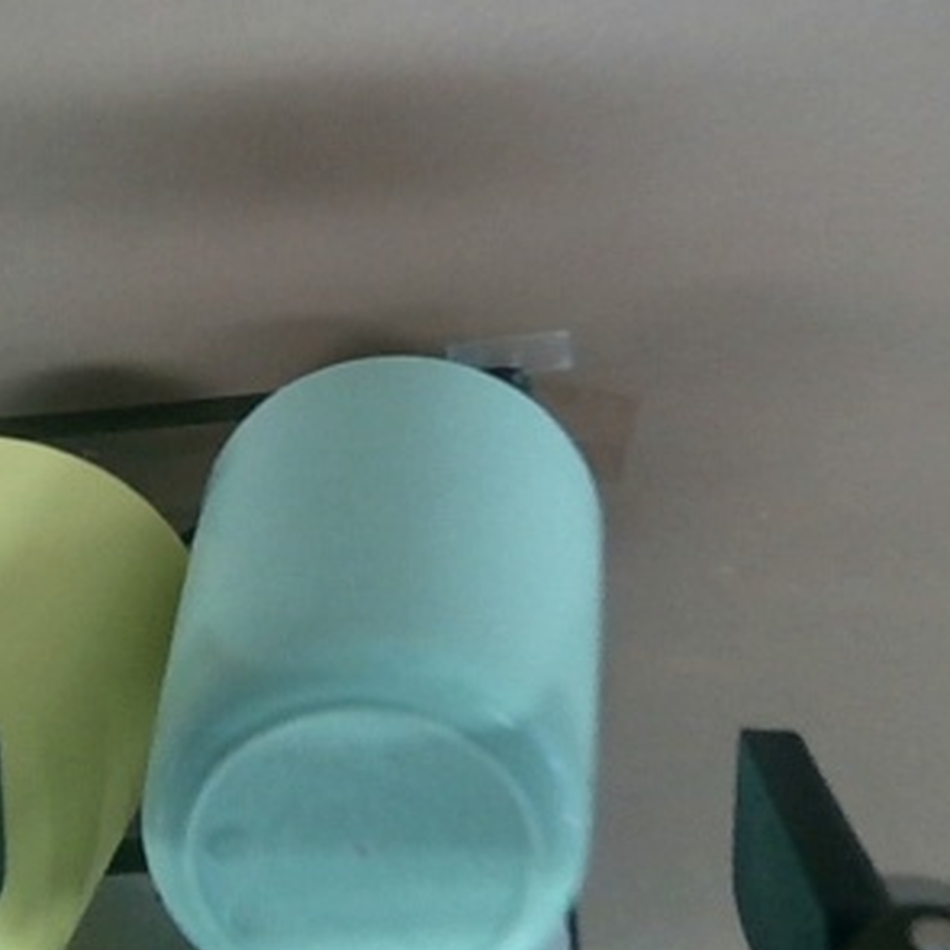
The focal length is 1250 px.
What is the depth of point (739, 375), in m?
0.31
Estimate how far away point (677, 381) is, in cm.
31.0
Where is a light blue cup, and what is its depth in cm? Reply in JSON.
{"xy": [368, 800], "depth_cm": 15.5}
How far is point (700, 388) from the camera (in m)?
0.31
